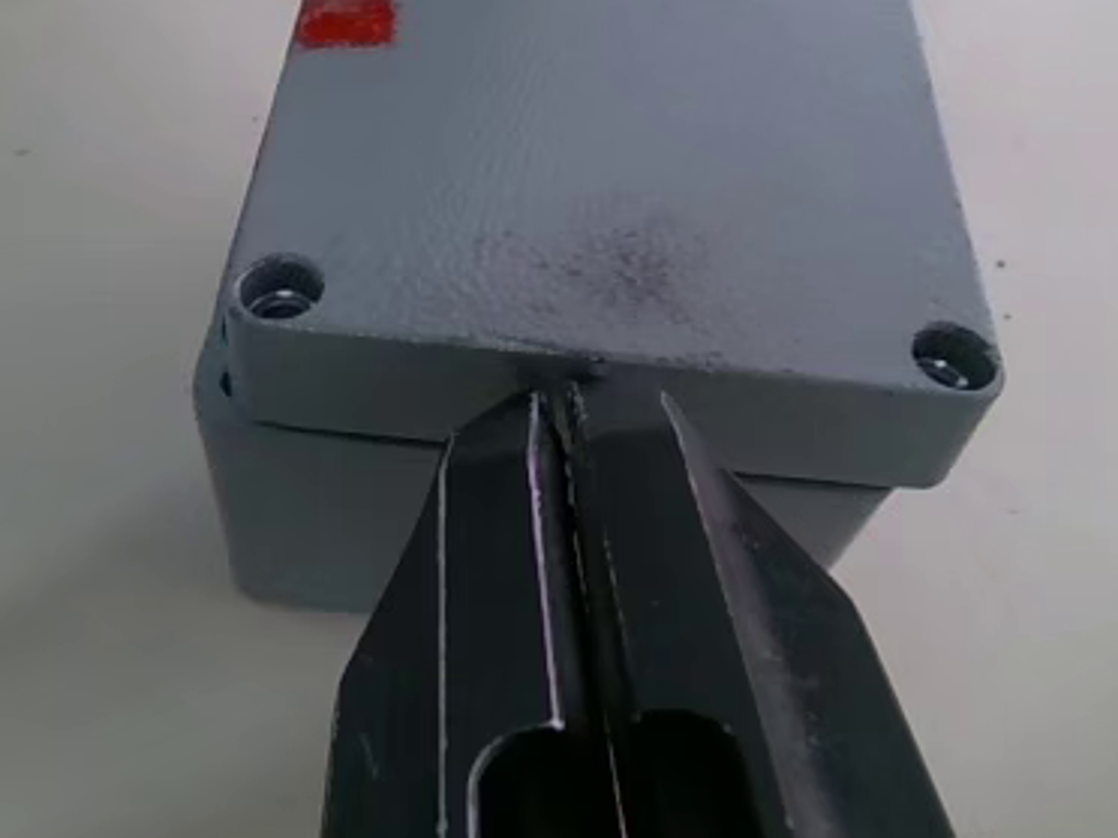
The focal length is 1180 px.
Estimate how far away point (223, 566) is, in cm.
13.5
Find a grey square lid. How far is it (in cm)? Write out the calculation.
Location: (599, 133)
Endpoints: (266, 141), (960, 210)
Span in pixels = √((960 − 266)² + (210 − 141)²) = 697 px
Real span ≈ 6.7 cm
Depth = focal length × real span / span in pixels = 1180 × 6.7 / 697 = 11.3 cm
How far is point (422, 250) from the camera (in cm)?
10.5
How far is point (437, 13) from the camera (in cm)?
12.6
